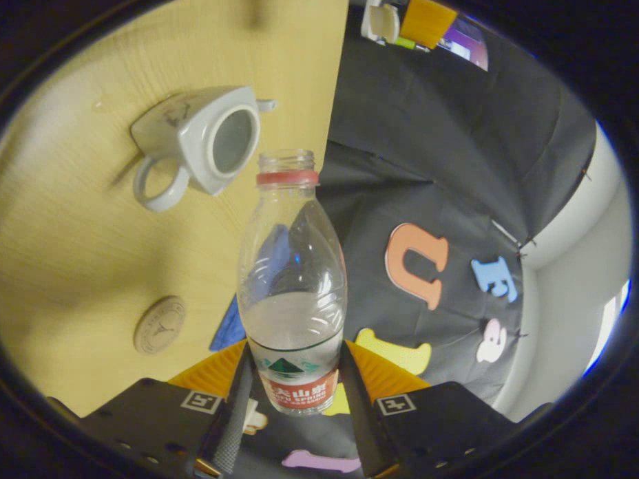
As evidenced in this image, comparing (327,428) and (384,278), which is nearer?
(327,428)

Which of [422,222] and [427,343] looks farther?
[422,222]

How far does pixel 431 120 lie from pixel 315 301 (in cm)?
89.1

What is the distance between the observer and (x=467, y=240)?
81.3 cm

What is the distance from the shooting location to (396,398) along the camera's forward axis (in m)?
0.061

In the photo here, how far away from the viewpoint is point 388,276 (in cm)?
68.0

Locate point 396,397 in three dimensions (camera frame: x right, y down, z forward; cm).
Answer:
(3.2, 6.5, 6.1)

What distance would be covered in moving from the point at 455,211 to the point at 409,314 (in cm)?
52.3

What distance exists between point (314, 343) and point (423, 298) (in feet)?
2.259

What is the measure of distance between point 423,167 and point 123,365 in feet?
3.348

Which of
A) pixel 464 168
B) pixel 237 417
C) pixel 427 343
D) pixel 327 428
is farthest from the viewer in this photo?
pixel 464 168

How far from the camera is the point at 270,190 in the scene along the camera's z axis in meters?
0.093

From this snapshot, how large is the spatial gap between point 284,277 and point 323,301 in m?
0.021

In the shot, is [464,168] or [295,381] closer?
[295,381]

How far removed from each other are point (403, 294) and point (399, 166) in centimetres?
52.2

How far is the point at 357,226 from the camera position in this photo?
732 millimetres

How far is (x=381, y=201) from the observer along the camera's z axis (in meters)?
0.766

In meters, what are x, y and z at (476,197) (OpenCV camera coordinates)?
(0.671, -0.224, 0.786)

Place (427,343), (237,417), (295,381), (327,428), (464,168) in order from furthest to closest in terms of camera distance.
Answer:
(464,168) > (427,343) > (327,428) > (295,381) > (237,417)

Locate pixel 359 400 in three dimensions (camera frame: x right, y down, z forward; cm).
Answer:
(2.0, 7.6, 7.2)

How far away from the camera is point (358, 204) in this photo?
0.758 meters

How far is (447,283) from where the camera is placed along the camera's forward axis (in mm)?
722

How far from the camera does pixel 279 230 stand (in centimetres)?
9.0
